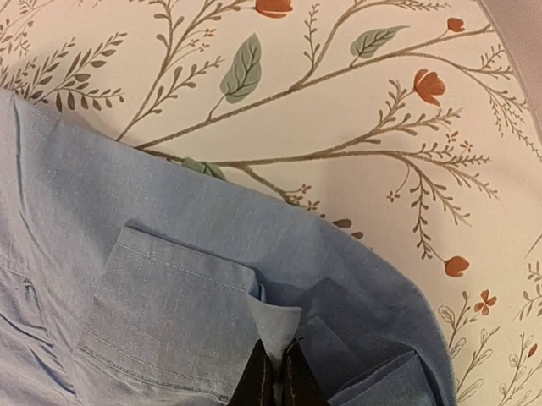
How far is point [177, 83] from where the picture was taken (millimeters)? 106
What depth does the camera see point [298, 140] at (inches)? 4.1
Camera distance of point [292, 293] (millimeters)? 102
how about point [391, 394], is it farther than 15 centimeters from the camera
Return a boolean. false
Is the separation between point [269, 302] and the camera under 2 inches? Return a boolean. false
